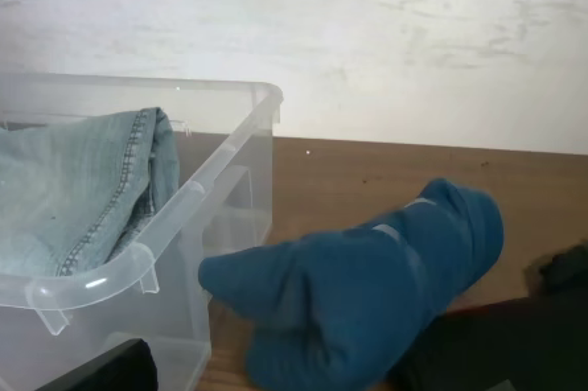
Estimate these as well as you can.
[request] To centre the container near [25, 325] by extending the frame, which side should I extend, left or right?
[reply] left
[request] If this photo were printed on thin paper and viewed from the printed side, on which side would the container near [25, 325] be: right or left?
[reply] left
